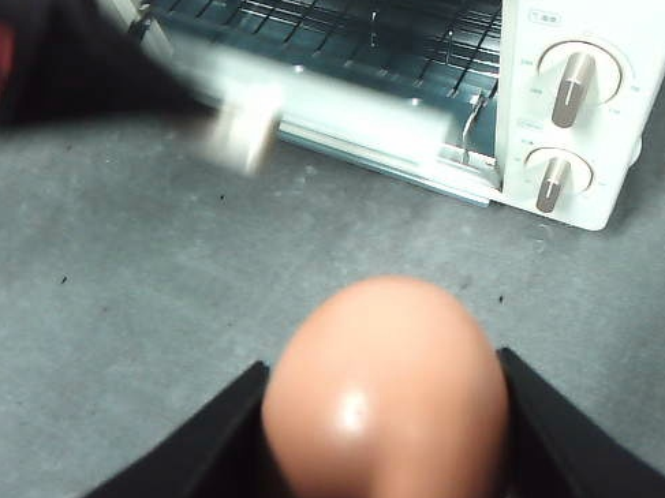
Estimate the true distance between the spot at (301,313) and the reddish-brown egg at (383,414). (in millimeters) The distance is about 321 millimeters.
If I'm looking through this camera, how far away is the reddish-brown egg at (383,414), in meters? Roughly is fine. About 0.09 meters.
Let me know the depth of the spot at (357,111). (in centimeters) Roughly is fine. Estimated at 40 centimeters.
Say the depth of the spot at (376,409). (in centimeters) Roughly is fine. About 9 centimeters from the camera.
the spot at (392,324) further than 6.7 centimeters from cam Yes.
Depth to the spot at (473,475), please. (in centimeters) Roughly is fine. Looks like 9 centimeters.
